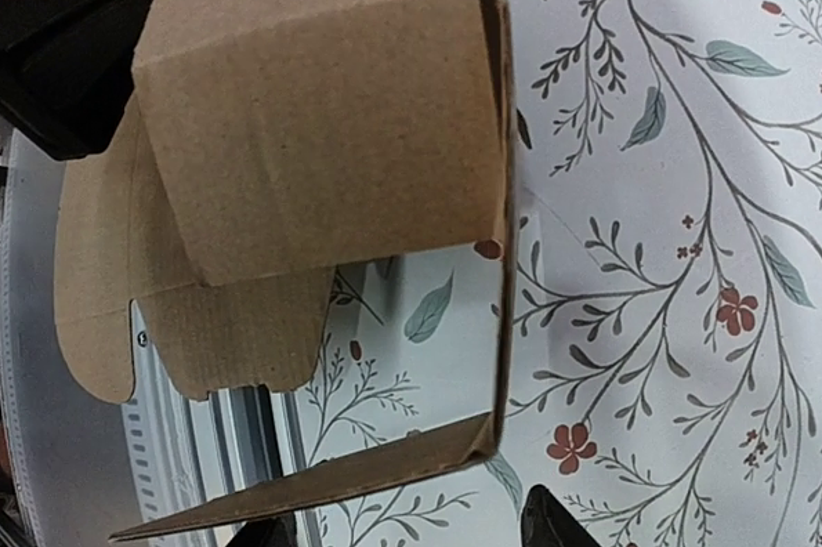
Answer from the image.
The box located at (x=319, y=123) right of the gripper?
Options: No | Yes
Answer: No
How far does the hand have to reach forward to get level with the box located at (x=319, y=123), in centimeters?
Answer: 0.8 centimeters
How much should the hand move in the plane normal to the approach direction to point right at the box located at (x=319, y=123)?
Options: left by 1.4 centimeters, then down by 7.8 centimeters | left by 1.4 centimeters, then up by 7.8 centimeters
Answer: left by 1.4 centimeters, then up by 7.8 centimeters
